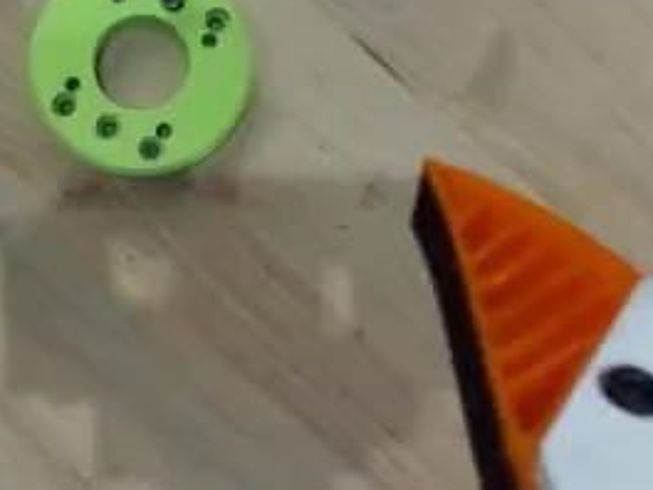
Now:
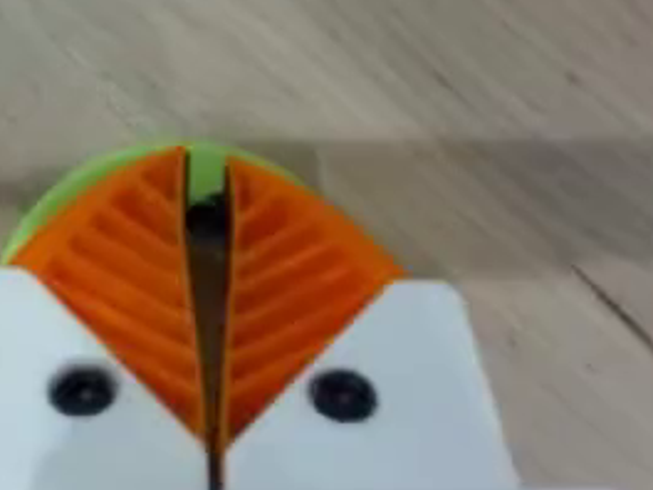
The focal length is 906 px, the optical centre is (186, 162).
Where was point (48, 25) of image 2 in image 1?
out of view
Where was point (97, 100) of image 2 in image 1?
out of view
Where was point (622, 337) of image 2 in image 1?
[380, 73]
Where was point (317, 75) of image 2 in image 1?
out of view
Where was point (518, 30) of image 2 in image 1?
out of view
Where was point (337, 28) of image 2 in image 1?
out of view
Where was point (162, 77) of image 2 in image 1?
out of view
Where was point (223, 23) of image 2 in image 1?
out of view
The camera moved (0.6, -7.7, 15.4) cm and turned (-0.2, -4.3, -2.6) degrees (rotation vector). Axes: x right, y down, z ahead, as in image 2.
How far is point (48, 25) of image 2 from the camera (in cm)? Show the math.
Same point in image 1: out of view, so can't triangulate
Estimated depth ≈ 22.7 cm
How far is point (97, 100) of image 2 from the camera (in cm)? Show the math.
Same point in image 1: out of view, so can't triangulate
Estimated depth ≈ 22.6 cm
